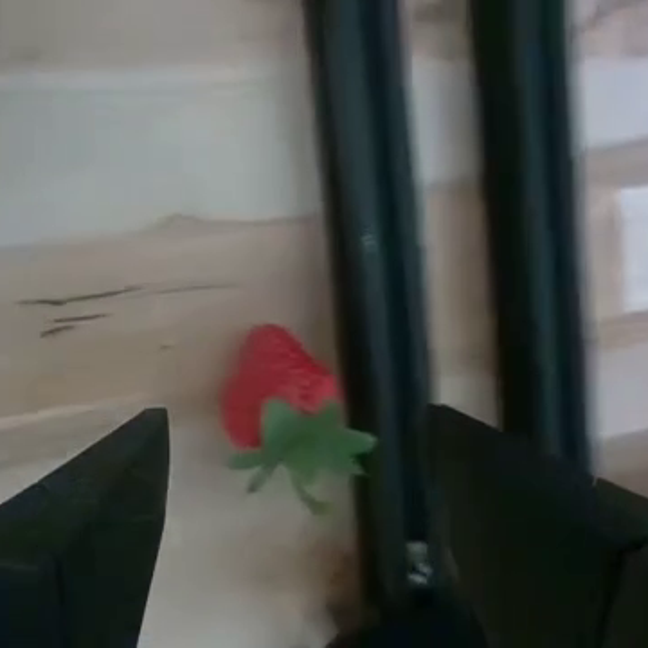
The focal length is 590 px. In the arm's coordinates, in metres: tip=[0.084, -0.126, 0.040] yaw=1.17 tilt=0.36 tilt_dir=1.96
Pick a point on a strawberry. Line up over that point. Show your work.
Strawberry: pixel (281, 404)
Where the gripper would land: (236, 379)
Gap right in the picture ≈ 0.010 m
Gap up in the picture ≈ -0.005 m
Picture right, in the arm's axes = (cos(yaw), sin(yaw)) = (cos(1.17), sin(1.17)) = (0.390, 0.921)
Picture up, in the arm's axes = (-sin(yaw), cos(yaw)) = (-0.921, 0.390)
Move = gap right × picture right + gap up × picture up = 0.010 × (0.390, 0.921) + (-0.005) × (-0.921, 0.390) = (0.009, 0.007) m
New position = tip + move = (0.084, -0.126) + (0.009, 0.007) = (0.093, -0.119) m
Length of the move = √(0.009² + 0.007²) = 0.011 m
Lined up before moving (within 0.02 m)? 0.011 < 0.02, so yes
